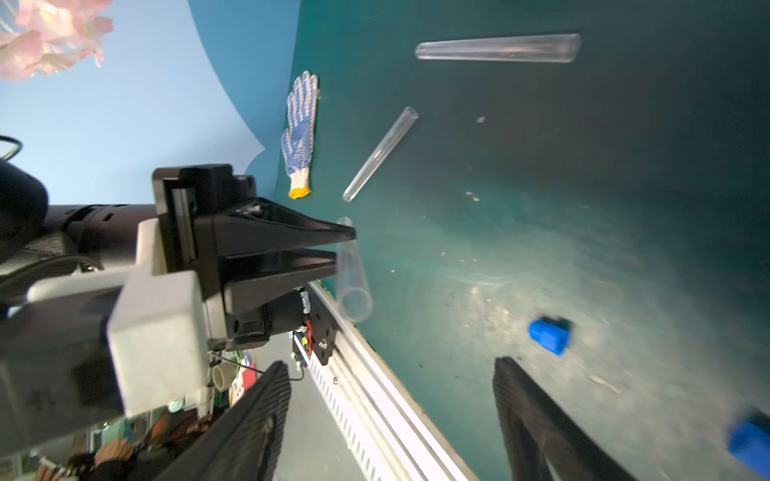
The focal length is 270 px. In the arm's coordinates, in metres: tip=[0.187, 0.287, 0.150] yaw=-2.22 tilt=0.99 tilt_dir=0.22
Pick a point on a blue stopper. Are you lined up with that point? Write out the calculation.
Blue stopper: at (546, 334)
Where the gripper would land if lowered vertically: (539, 320)
Offset right in the picture: about 0.007 m
Offset up in the picture: about -0.007 m
Picture right, in the arm's axes = (cos(yaw), sin(yaw)) = (cos(-2.22), sin(-2.22)) = (-0.605, -0.797)
Picture up, in the arm's axes = (-sin(yaw), cos(yaw)) = (0.797, -0.605)
Move = offset right * picture right + offset up * picture up = 0.007 * (-0.605, -0.797) + (-0.007) * (0.797, -0.605) = (-0.010, -0.001) m
Target = tip + move = (0.187, 0.287) + (-0.010, -0.001) = (0.177, 0.286) m
Length of the move = sqrt((-0.010)^2 + (-0.001)^2) = 0.010 m
Lined up (within 0.02 m)? 0.010 < 0.02, so yes
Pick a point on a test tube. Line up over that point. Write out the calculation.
Test tube: at (407, 117)
Where the gripper would land if lowered vertically: (539, 320)
Offset right in the picture: about -0.124 m
Offset up in the picture: about 0.180 m
Picture right, in the arm's axes = (cos(yaw), sin(yaw)) = (cos(-2.22), sin(-2.22)) = (-0.605, -0.797)
Picture up, in the arm's axes = (-sin(yaw), cos(yaw)) = (0.797, -0.605)
Move = offset right * picture right + offset up * picture up = -0.124 * (-0.605, -0.797) + 0.180 * (0.797, -0.605) = (0.218, -0.010) m
Target = tip + move = (0.187, 0.287) + (0.218, -0.010) = (0.405, 0.277) m
Length of the move = sqrt(0.218^2 + (-0.010)^2) = 0.218 m
Lined up already (within 0.02 m)? 0.218 >= 0.02, so no
